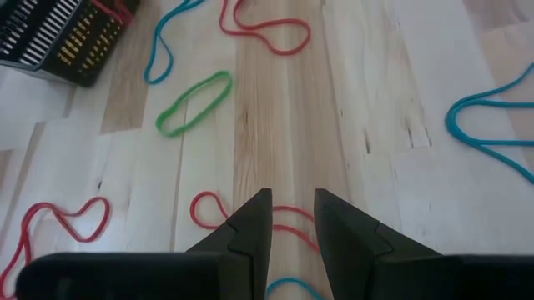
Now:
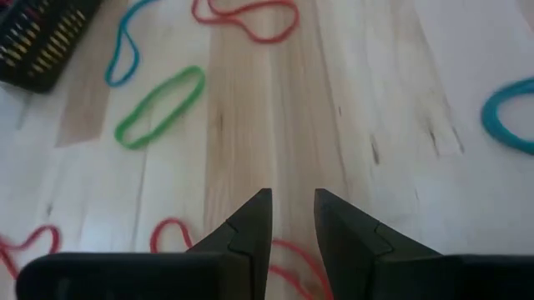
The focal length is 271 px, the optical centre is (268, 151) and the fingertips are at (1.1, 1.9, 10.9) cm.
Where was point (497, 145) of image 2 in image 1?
[456, 142]
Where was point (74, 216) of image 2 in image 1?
[122, 190]
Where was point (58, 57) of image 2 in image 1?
[100, 55]
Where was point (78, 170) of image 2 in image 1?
[122, 153]
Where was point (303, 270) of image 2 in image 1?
[311, 229]
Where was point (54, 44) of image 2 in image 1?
[98, 45]
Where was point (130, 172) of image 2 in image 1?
[169, 155]
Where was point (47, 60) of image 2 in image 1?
[92, 58]
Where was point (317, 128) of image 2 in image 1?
[323, 125]
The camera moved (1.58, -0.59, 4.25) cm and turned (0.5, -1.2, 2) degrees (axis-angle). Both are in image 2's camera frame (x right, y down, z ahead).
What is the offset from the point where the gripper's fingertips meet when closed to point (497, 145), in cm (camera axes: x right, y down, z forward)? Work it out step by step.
In image 1: (456, 142)
Lens distortion: small
Without the rotation = (456, 142) rotated by (-0.5, 1.2, -2) degrees = (464, 137)
Parallax in x = 464 - 497 = -33 px
Pixels from centre = 464 - 268 = 196 px
Depth = (focal length * move right - pixels from centre * move ahead) / parallax = (271 * 1.58 - 196 * 4.25) / (-33) = (428.18 - 833) / (-33) = -404.82 / (-33) = 12.3 cm
Right of the camera = (x - centre x) * depth / focal length = (497 - 268) * 12.3 / 271 = 10.4 cm
Down from the camera = (y - centre y) * depth / focal length = (145 - 151) * 12.3 / 271 = -0.3 cm
Offset = (right, down, depth) - fingertips = (10.4, -0.3, 12.3) - (1.1, 1.9, 10.9) = (9.3, -2.2, 1.4) cm
Is that point where the fingertips would close? no
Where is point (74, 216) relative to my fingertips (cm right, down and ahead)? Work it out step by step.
In image 1: (122, 190)
Lens distortion: small
Without the rotation = (122, 190) rotated by (-0.5, 1.2, -2) degrees = (131, 197)
Parallax in x = 131 - 74 = 57 px
Pixels from centre = 131 - 268 = -137 px
Depth = (focal length * move right - pixels from centre * move ahead) / parallax = (271 * 1.58 - (-137) * 4.25) / 57 = (428.18 - (-582.25)) / 57 = 1010.43 / 57 = 17.7 cm
Right of the camera = (x - centre x) * depth / focal length = (74 - 268) * 17.7 / 271 = -12.7 cm
Down from the camera = (y - centre y) * depth / focal length = (216 - 151) * 17.7 / 271 = 4.2 cm
Offset = (right, down, depth) - fingertips = (-12.7, 4.2, 17.7) - (1.1, 1.9, 10.9) = (-13.8, 2.3, 6.8) cm
Is that point where the fingertips would close? no
